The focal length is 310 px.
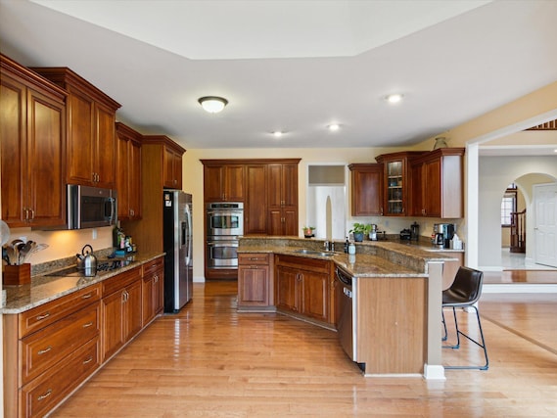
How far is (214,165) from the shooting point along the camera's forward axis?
6.08m

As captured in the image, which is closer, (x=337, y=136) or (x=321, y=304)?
(x=321, y=304)

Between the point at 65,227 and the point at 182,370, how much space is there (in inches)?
63.5

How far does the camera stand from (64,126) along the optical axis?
2.52 meters

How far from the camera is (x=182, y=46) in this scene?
2.41 metres

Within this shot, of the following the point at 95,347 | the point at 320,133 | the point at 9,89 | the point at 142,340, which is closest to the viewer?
the point at 9,89

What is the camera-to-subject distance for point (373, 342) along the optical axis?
8.94ft

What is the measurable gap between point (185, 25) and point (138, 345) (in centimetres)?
309

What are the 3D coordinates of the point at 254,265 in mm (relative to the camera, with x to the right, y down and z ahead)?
(-347, 795, 4309)

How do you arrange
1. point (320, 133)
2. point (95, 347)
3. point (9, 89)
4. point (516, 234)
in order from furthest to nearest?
1. point (516, 234)
2. point (320, 133)
3. point (95, 347)
4. point (9, 89)

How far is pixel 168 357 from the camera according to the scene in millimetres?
2959

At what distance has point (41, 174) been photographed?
2282mm

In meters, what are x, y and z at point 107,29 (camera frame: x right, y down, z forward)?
(-1.18, -1.23, 2.08)

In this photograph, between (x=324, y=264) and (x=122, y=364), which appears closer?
(x=122, y=364)

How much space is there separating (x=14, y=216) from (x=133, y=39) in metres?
1.50

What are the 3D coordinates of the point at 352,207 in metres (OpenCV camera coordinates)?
(1.46, -0.04, 6.18)

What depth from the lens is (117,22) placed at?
2.10 meters

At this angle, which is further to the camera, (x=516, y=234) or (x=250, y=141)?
(x=516, y=234)

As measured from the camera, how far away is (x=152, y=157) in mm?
4243

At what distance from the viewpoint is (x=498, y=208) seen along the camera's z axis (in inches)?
263

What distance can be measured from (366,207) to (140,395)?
489 centimetres

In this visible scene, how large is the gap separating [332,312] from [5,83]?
3.57m

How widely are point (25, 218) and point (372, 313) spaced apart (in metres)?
2.82
